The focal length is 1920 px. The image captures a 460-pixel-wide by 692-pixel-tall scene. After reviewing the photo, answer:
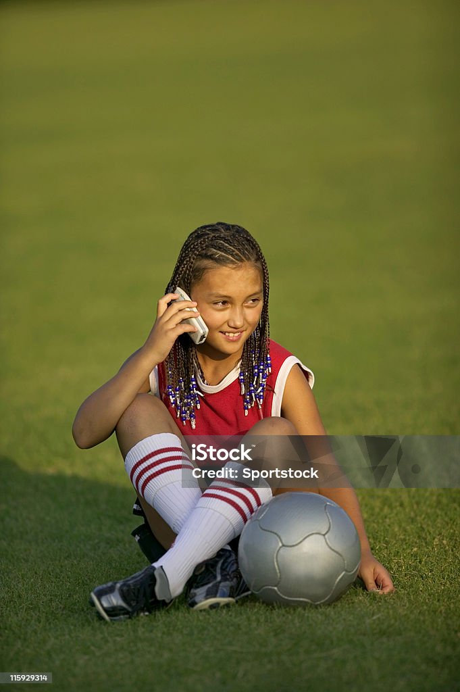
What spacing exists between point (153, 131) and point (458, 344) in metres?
28.3

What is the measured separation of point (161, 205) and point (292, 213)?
3.25m

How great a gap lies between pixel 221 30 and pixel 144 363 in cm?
4186

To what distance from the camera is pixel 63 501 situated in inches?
435

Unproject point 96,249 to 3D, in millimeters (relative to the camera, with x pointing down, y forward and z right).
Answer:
(-1596, 31547, -2191)

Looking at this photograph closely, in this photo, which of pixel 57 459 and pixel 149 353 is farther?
pixel 57 459

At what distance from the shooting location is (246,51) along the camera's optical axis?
1938 inches

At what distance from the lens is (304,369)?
8250 millimetres

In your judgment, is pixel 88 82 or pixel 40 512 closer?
pixel 40 512

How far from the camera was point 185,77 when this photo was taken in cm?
4944

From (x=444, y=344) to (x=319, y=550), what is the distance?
12658 millimetres

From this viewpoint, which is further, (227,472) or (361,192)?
(361,192)

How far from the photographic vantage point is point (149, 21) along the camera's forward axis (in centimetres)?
4787

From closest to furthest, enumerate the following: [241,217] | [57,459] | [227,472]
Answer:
[227,472] → [57,459] → [241,217]

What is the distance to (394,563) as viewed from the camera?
8.26 metres

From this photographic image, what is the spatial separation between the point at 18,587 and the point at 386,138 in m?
36.8

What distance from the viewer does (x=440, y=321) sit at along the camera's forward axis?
2109cm

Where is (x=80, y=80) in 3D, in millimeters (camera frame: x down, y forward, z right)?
(-6975, 50406, -3945)

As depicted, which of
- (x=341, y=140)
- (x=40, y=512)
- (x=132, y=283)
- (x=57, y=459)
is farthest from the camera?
(x=341, y=140)

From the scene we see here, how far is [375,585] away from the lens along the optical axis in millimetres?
7426

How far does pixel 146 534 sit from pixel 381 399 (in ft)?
25.7

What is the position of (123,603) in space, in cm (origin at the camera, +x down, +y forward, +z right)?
(89, 662, -37)

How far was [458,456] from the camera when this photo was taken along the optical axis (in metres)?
12.0
